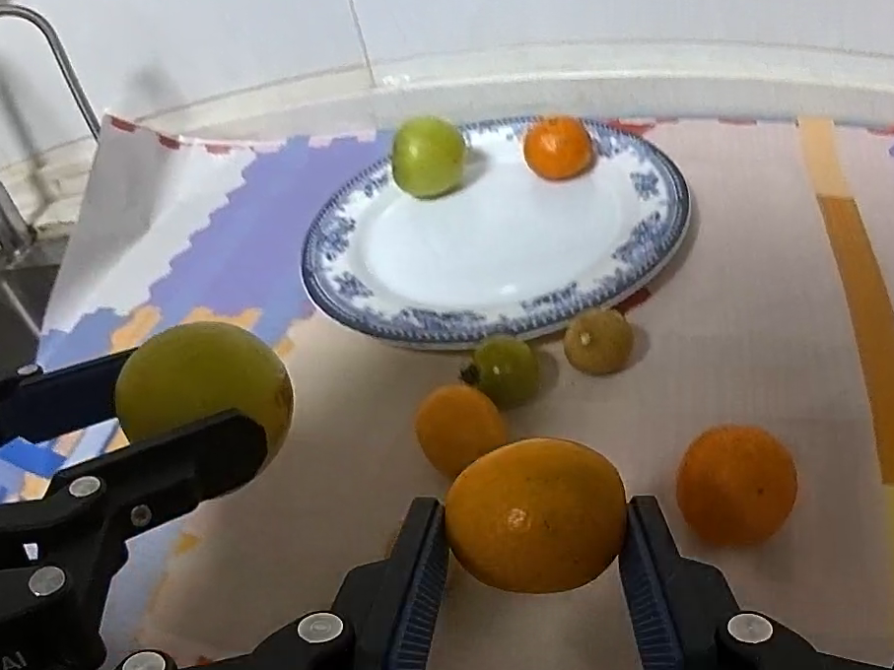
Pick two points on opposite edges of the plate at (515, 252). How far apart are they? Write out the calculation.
Real size ≈ 21.6 cm
Edge pixels: (301, 262), (689, 200)
Size in pixels = √((689 − 301)² + (262 − 200)²) = 393 px
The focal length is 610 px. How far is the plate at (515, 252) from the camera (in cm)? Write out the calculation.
Depth = focal length × real size / size in pixels = 610 × 21.6 / 393 = 33.5 cm
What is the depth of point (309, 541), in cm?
21.7
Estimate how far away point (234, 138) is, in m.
0.464
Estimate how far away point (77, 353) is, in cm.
33.0
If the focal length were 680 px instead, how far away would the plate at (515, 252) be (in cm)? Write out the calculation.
Depth = focal length × real size / size in pixels = 680 × 21.6 / 393 = 37.4 cm
